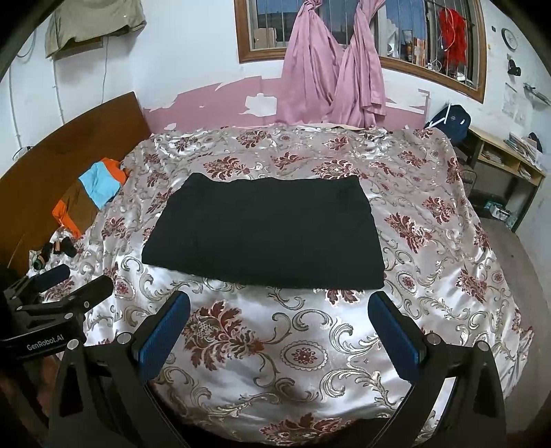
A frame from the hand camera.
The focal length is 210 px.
(1) For the surface at (169, 98) and the surface at (373, 365), how much farther from the camera is the first?
Solution: Around 93.2 cm deeper.
(2) For the black garment @ (265, 234) and the floral bedspread @ (310, 352), how much farther from the camera is the first?
Solution: Around 8.0 cm deeper.
(3) For the surface at (218, 90) and the surface at (199, 159), how much farther from the camera is the first?
Solution: Around 32.0 cm deeper.
(4) Depth order question: does the surface at (140, 87) come after the surface at (232, 266) going away from the camera?
Solution: yes
(5) Please compute the straight-line distance between the floral bedspread @ (310, 352) and the surface at (342, 230).
Solution: Around 23.9 cm.
(6) Estimate the distance that separates the black garment @ (265, 234) and the surface at (169, 98).
Solution: That's roughly 153.0 cm.
